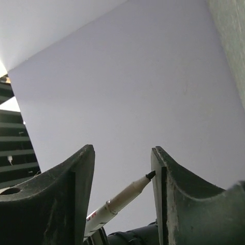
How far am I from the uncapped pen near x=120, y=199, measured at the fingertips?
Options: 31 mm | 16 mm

31 mm

